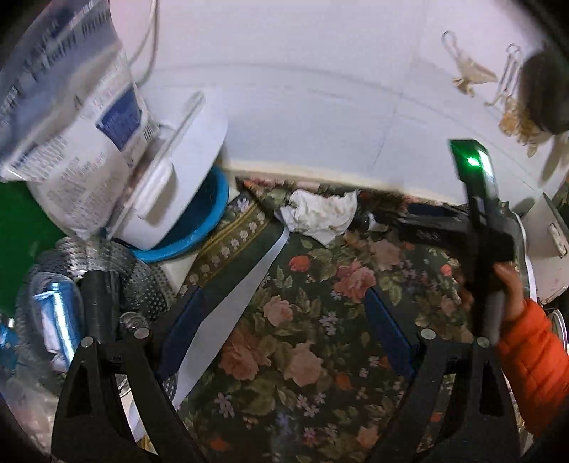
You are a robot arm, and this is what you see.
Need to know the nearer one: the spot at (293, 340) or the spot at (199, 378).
The spot at (199, 378)
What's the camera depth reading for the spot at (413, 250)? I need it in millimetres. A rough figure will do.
About 295 millimeters
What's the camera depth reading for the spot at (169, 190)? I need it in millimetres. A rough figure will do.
About 137 millimeters
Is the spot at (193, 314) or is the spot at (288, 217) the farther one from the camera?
The spot at (288, 217)
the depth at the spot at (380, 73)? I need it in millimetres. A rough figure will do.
About 191 millimeters
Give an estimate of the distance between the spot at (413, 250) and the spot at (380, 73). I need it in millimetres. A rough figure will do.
About 255 millimeters
